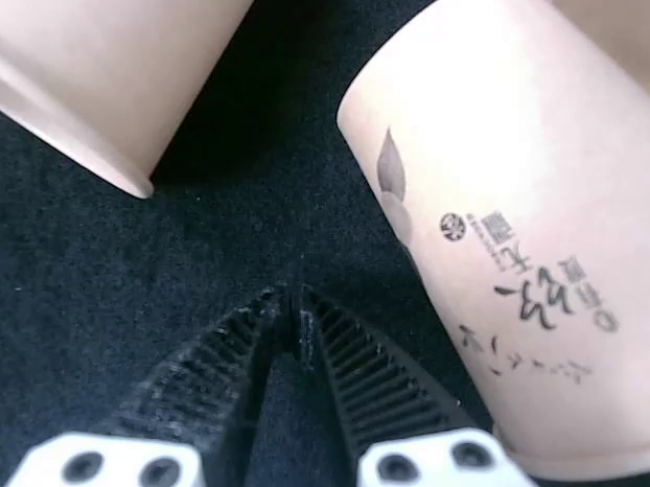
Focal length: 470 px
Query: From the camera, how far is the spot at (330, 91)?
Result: It's roughly 16.1 centimeters from the lens.
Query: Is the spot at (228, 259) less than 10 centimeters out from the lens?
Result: No
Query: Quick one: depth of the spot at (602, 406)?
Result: The camera is 8.5 centimeters from the spot at (602, 406).
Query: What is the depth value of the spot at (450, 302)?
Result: Somewhere near 10.6 centimeters.
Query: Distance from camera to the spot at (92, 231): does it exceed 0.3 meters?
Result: No
